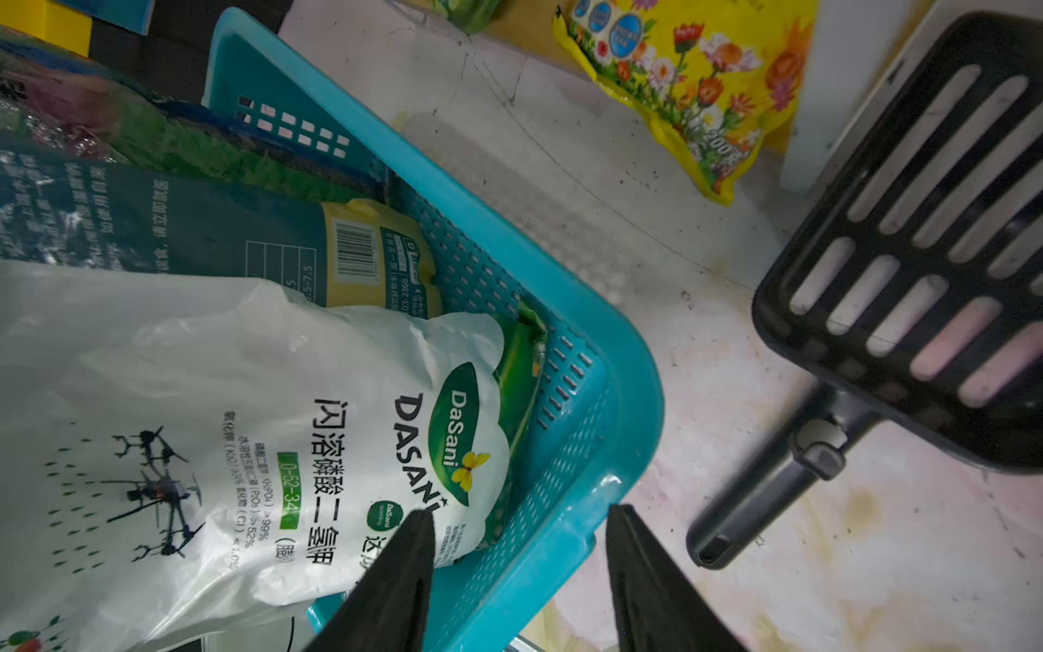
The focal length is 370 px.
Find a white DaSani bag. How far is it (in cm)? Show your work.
Pixel: (230, 428)
Opposite edges: (254, 279), (254, 624)
Size in the image = 624 − 279 = 345 px
Actual size ≈ 15.1 cm
Depth = focal length × actual size ÷ size in the image = 370 × 15.1 ÷ 345 = 16.2 cm
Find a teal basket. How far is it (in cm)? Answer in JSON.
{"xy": [570, 499], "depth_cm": 12.0}
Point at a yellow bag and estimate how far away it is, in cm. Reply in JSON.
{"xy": [701, 62], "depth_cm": 13.9}
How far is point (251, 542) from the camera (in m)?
0.150
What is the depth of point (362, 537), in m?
0.173
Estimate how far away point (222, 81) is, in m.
0.250
